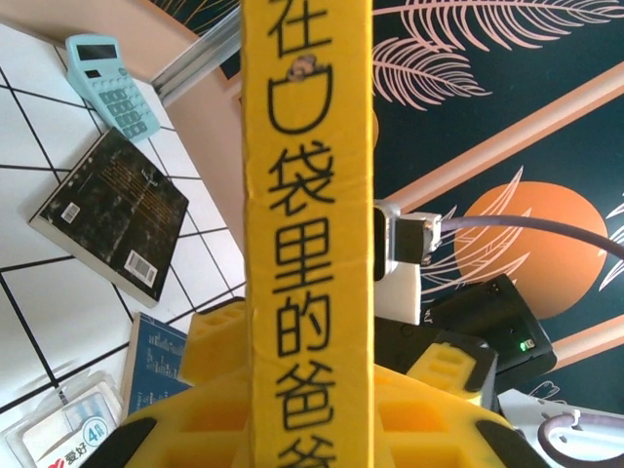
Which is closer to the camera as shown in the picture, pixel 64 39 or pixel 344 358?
pixel 344 358

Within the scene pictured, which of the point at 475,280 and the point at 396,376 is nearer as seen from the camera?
the point at 396,376

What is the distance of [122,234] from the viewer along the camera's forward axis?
42.4 centimetres

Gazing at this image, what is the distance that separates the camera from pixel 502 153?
62.2cm

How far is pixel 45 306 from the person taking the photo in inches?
12.76

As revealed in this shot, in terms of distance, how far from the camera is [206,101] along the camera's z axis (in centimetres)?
76.0

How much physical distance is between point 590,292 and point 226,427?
0.700m

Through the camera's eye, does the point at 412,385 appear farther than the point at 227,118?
No

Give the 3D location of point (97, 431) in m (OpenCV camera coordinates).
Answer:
(-0.170, 0.156, 0.305)

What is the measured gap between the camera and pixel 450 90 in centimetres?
63.7

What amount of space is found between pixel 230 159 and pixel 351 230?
2.442ft

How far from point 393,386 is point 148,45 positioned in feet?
2.408

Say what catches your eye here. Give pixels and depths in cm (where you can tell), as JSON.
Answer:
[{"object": "teal calculator", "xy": [108, 82], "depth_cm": 53.4}, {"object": "blue book", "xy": [157, 362], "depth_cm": 38.4}, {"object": "dark book", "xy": [112, 209], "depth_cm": 43.0}, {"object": "clear stationery packet", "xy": [68, 433]}]

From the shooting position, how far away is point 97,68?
0.518 meters

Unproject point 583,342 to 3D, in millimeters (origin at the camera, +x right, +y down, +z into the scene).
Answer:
(436, 170, 609)

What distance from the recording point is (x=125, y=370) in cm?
35.8

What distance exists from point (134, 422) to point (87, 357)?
0.326 metres

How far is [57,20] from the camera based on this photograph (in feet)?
1.686
